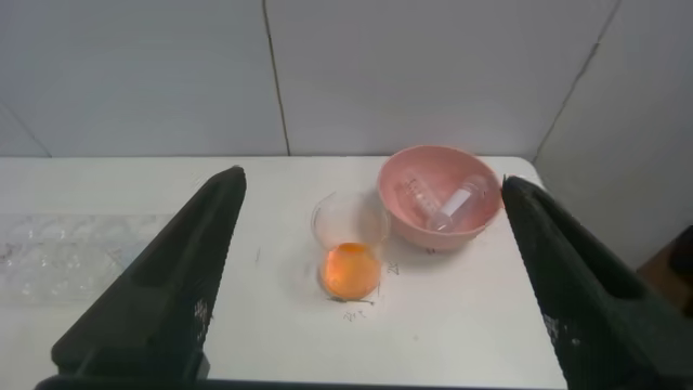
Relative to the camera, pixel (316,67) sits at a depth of 46 cm.
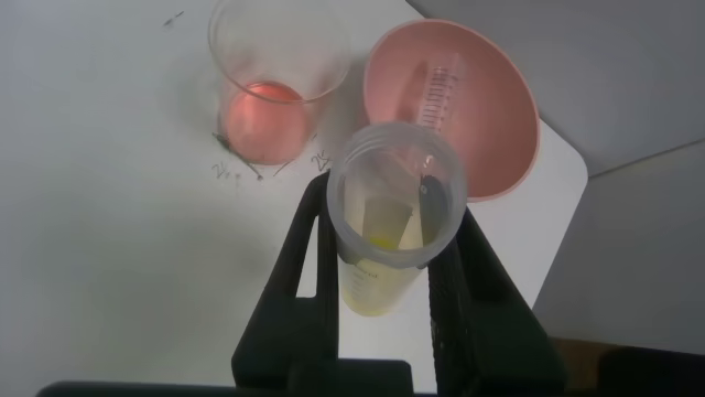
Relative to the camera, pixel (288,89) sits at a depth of 31 cm.
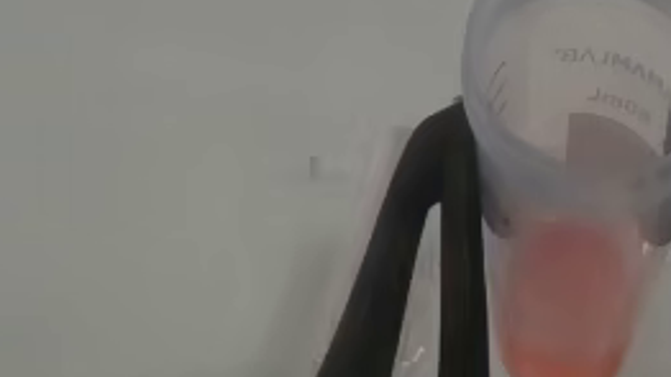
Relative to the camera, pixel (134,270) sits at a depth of 33 cm.
